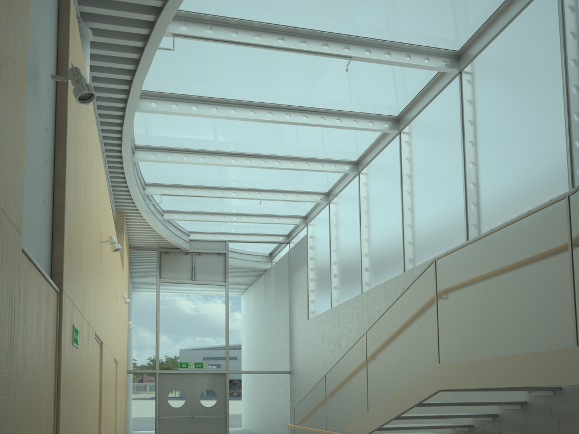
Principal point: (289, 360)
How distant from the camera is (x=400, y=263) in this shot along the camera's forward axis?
837 cm

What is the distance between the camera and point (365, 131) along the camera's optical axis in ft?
28.8

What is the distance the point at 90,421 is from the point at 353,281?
693 cm

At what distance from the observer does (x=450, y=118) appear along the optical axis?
23.0 feet

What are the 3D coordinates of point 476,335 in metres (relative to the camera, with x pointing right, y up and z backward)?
(1.56, 0.21, -4.01)

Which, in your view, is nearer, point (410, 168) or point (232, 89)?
point (232, 89)

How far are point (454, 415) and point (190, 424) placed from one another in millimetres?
9361

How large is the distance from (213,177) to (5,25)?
900 cm

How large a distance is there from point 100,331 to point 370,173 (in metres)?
6.47

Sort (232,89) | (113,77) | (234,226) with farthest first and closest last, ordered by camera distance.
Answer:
(234,226), (232,89), (113,77)

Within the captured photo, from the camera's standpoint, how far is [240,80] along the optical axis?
276 inches

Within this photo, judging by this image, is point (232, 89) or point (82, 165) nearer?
point (82, 165)

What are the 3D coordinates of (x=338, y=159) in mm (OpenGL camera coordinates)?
(1002, 4133, -9839)

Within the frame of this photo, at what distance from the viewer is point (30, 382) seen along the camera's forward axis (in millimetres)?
2351

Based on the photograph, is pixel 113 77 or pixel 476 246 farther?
pixel 113 77

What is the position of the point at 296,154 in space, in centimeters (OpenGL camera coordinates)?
(14, 409, -952)

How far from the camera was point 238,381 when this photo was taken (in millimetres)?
14175

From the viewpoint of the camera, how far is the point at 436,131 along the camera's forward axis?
24.2ft

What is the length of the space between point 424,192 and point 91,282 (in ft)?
17.8

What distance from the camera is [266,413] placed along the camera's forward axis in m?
14.3

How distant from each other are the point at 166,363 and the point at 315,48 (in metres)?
9.32

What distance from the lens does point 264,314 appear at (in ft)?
47.8

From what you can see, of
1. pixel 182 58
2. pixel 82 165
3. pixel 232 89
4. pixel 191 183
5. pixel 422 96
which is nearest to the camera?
pixel 82 165
